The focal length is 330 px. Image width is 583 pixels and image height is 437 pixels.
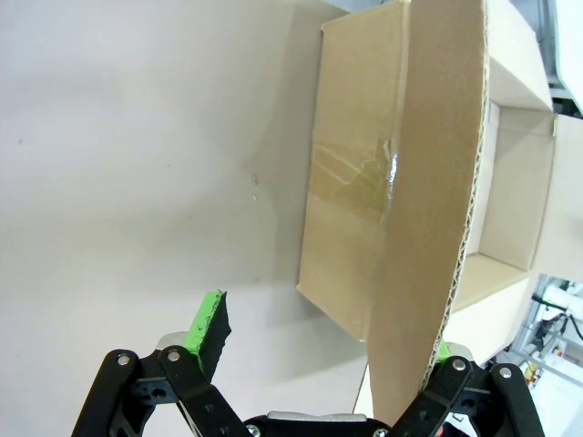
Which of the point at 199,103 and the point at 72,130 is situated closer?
the point at 72,130

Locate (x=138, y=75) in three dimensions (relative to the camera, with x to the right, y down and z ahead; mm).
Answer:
(-111, -108, 207)

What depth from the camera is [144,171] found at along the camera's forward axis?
0.23m

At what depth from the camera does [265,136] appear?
10.57 inches

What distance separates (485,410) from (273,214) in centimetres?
23.4

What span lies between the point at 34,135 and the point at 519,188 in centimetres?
57.9

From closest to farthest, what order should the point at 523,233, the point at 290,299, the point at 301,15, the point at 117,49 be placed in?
the point at 117,49, the point at 301,15, the point at 290,299, the point at 523,233

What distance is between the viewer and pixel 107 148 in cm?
21.0

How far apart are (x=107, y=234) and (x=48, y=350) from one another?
0.410 ft

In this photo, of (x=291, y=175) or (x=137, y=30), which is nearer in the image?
(x=137, y=30)

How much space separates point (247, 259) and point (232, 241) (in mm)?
23

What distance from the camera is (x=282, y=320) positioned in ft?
1.08

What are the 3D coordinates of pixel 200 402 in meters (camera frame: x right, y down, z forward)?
(-0.023, 0.045, 0.073)

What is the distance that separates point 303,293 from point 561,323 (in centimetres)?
246.6

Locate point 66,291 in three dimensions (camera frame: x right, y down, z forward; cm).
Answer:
(-18.0, 5.5, 21.7)

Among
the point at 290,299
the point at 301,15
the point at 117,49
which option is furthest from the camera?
the point at 290,299

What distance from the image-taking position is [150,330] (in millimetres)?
261

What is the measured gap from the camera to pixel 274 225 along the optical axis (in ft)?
0.97

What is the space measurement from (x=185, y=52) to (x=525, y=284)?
1.690 feet

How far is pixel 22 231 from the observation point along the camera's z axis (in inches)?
7.45

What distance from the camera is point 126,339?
0.826 feet

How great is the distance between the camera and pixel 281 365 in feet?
1.14

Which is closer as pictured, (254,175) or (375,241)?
(375,241)
